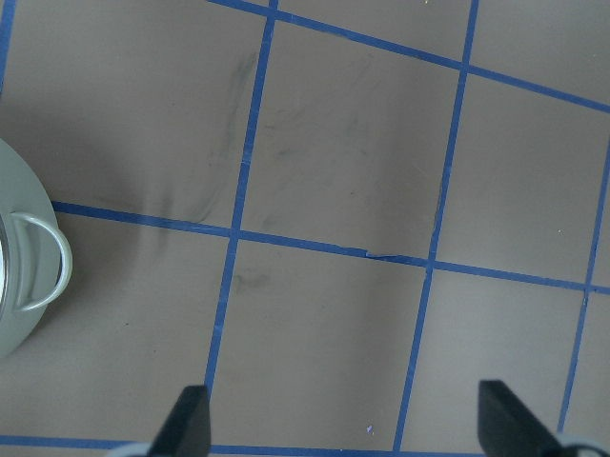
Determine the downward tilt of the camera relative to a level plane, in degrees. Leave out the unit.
76
